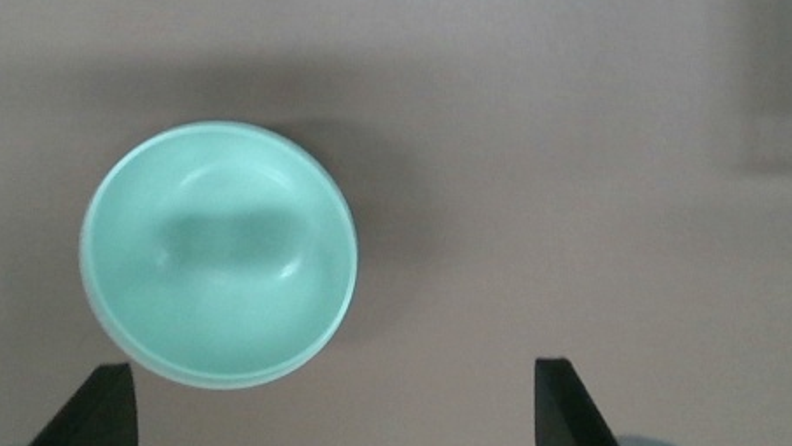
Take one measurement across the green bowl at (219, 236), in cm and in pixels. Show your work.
Actual size: about 13.7 cm
Opposite edges: (81, 255), (355, 255)
Size in the image = 355 - 81 = 274 px
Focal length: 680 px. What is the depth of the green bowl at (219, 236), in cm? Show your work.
Distance from the camera = focal length * actual size / size in the image = 680 * 13.7 / 274 = 34.0 cm
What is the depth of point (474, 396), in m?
0.39
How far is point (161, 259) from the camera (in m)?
0.37
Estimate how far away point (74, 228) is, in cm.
37.5
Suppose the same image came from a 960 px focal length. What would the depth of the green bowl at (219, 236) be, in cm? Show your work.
Distance from the camera = focal length * actual size / size in the image = 960 * 13.7 / 274 = 48.0 cm
